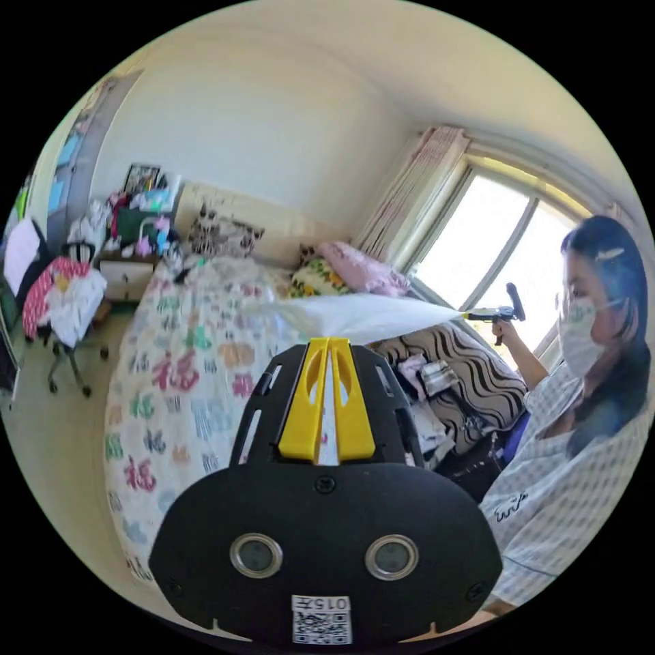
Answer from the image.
The spot at (457, 202) is how far from the spot at (464, 267)? [centimetres] -> Approx. 80 cm
The spot at (200, 343) is how far from the spot at (477, 330)? [centimetres] -> Approx. 195 cm
The spot at (417, 400) is how far from the spot at (292, 237)? [centimetres] -> Approx. 205 cm
Depth reading at the spot at (407, 373)? [centimetres] -> Approx. 118 cm
Say whether the spot at (292, 237) is located less than 400 cm from the camera that shot this. -> Yep
Would you say the spot at (477, 330) or the spot at (200, 343) is farther from the camera? -> The spot at (477, 330)
What distance is the spot at (464, 267) from the camera at? [centimetres] -> Approx. 158 cm
